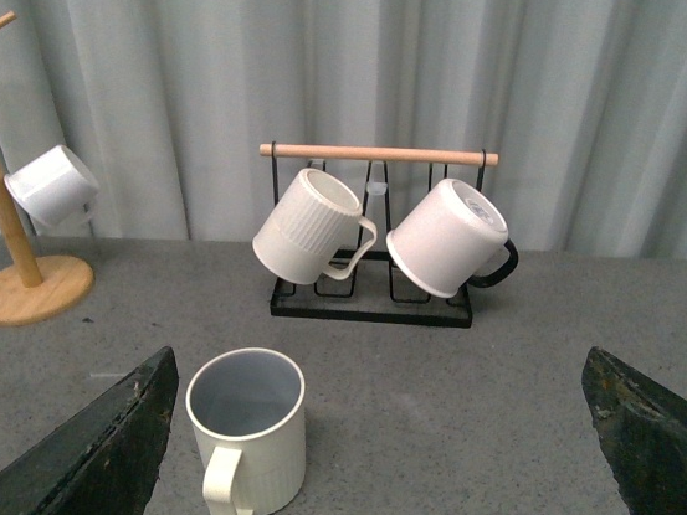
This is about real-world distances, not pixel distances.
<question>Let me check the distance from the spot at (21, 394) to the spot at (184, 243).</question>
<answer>Around 29.3 cm</answer>
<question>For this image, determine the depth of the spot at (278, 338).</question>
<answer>Around 53.1 cm</answer>
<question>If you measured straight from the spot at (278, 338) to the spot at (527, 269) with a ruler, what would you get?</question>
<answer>Around 34.2 cm</answer>
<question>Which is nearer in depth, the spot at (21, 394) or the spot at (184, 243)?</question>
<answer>The spot at (21, 394)</answer>
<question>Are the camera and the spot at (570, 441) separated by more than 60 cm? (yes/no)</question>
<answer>No</answer>
